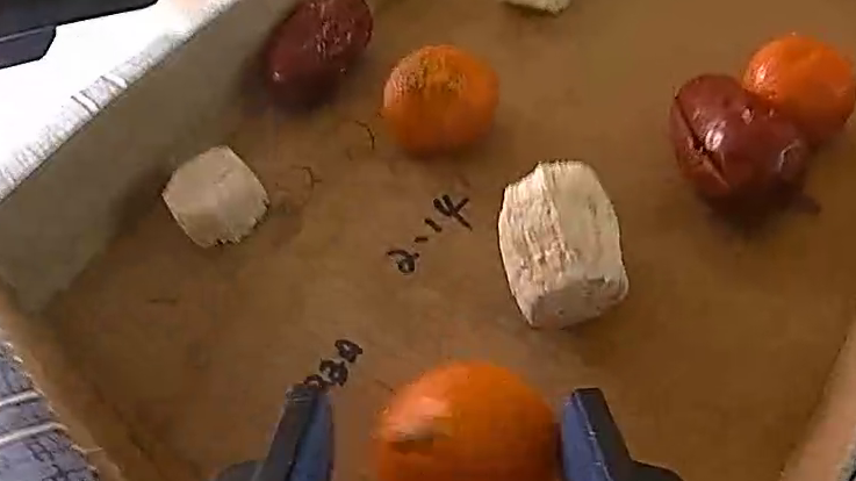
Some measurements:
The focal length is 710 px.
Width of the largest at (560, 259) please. It's about 0.03 m across.
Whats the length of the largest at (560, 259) Best guess, 0.04 m.
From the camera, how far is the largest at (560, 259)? The largest at (560, 259) sits about 0.14 m away.
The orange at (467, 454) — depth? 0.11 m or so.
